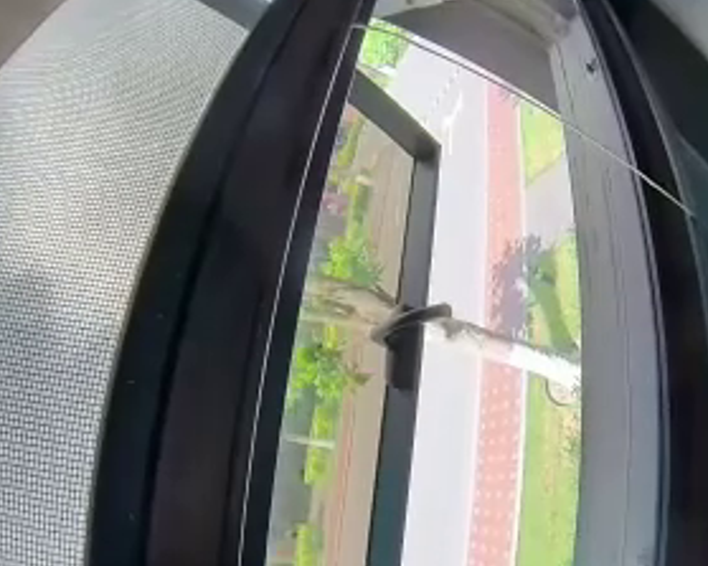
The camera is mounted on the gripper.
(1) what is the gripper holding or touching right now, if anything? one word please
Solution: nothing
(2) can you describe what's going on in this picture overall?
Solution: it's a tilted, close-up view past dark frames to a sunny outdoor area. there's a pale road, a reddish paved strip, grass and some greenery outside, plus a dark-framed glass panel with a handle-like piece on it. a fine grey mesh fills the left side.
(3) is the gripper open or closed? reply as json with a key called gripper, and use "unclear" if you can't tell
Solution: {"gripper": "unclear"}
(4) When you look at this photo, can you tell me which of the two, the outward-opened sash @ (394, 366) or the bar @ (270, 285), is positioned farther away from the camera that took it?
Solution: The outward-opened sash
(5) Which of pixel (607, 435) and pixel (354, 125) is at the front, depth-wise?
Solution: Pixel (607, 435)
